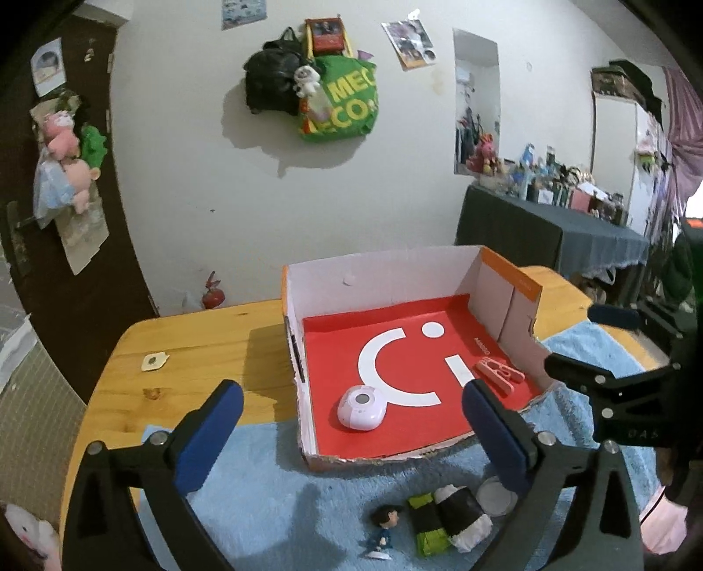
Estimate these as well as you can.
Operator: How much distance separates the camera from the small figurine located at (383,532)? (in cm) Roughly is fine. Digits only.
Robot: 16
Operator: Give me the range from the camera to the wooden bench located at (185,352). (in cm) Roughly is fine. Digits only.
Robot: 35
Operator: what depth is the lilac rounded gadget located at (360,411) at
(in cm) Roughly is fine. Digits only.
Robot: 24
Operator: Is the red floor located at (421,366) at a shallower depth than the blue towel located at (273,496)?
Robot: No.
